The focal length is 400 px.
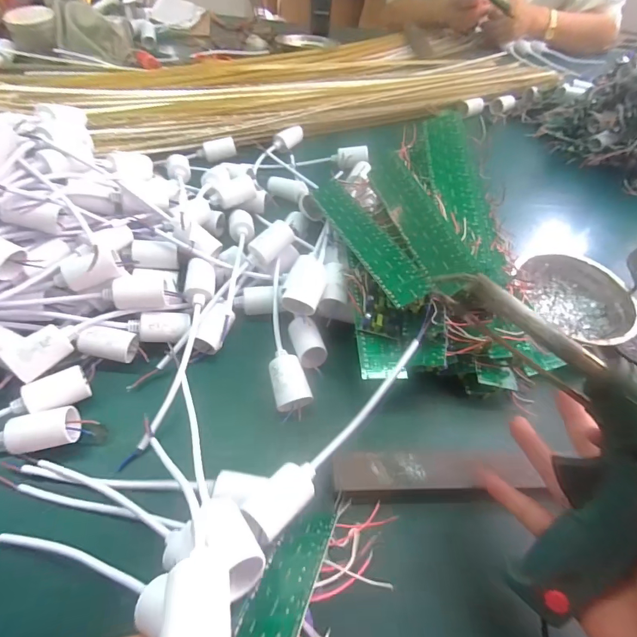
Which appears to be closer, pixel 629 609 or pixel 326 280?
pixel 629 609

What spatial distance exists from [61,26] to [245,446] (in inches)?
31.83

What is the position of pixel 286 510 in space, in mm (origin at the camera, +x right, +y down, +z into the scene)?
(-21, 122, 254)

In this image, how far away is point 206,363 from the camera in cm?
38.8

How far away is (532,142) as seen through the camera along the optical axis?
679 mm

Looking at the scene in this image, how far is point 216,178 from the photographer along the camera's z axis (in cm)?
47.9

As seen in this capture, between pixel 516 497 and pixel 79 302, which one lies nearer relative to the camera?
pixel 516 497

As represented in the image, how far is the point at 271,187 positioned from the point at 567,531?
1.507 feet

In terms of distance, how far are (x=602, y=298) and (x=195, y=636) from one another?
481 mm

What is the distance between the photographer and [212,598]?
17.6 cm

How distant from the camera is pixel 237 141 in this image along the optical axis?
574mm

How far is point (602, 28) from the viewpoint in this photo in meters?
0.946

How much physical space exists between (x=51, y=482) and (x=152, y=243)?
0.728 ft

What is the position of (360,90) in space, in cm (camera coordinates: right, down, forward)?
(7.0, -37.7, 66.1)

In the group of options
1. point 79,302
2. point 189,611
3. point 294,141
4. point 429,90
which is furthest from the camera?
point 429,90

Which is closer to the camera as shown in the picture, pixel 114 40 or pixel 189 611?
pixel 189 611

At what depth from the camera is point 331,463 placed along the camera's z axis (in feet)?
1.022

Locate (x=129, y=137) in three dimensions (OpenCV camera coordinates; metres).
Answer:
(-0.253, -0.242, 0.535)

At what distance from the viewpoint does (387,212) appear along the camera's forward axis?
1.301 feet

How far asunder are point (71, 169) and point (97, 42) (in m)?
0.496

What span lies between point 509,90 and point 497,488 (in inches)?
28.97

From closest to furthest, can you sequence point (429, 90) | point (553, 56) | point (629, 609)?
point (629, 609)
point (429, 90)
point (553, 56)

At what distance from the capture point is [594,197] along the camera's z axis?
0.631m
